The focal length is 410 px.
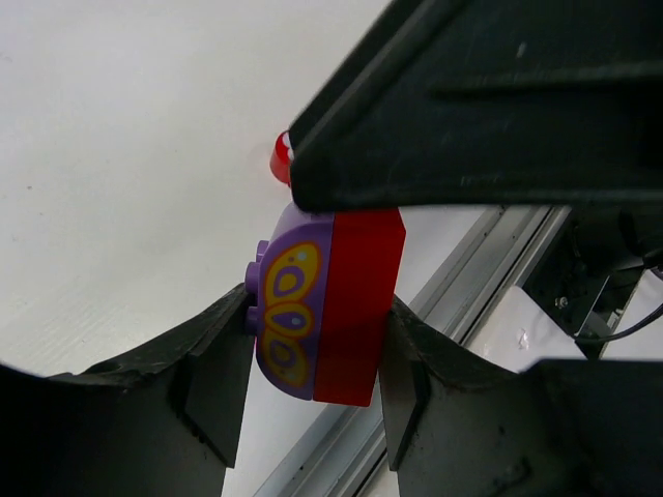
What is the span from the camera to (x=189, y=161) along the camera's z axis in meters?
0.343

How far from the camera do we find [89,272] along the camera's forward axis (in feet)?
0.978

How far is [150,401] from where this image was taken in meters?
0.062

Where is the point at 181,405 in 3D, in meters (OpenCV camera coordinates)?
(-0.028, 0.028, 0.075)

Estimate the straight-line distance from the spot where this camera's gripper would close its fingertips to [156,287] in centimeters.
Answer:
20.5

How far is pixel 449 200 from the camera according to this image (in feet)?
0.285

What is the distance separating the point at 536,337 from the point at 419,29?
1.262ft

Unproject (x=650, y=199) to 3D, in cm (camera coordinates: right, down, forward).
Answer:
(6.1, -1.0, 7.8)

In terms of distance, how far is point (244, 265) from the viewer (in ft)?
1.095

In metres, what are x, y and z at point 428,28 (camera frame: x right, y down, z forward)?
(0.019, -0.044, 0.079)

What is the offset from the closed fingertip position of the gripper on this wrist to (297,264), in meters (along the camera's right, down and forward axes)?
(-0.003, -0.013, -0.035)

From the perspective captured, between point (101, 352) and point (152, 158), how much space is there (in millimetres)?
157

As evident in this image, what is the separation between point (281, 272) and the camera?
0.115 m

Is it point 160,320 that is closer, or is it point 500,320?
point 160,320

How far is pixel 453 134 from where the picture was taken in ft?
0.272

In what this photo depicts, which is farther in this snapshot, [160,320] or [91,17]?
[91,17]

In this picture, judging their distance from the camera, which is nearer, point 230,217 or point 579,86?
point 579,86

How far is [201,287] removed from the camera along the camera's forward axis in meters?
0.319

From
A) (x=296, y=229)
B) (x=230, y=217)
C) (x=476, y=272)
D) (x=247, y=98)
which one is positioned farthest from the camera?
(x=476, y=272)

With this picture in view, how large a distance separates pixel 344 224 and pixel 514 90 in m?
0.051

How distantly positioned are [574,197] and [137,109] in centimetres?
35.5

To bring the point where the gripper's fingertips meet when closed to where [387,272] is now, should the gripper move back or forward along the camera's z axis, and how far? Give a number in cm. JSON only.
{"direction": "back", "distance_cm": 3.5}

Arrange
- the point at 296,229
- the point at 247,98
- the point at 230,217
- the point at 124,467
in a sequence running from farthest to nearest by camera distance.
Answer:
the point at 247,98 > the point at 230,217 > the point at 296,229 > the point at 124,467

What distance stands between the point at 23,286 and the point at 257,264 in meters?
0.251

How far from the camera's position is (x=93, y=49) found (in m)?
0.345

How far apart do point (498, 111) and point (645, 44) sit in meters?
0.028

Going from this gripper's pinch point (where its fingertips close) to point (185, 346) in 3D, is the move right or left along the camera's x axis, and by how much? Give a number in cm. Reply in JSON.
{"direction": "left", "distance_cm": 2.6}
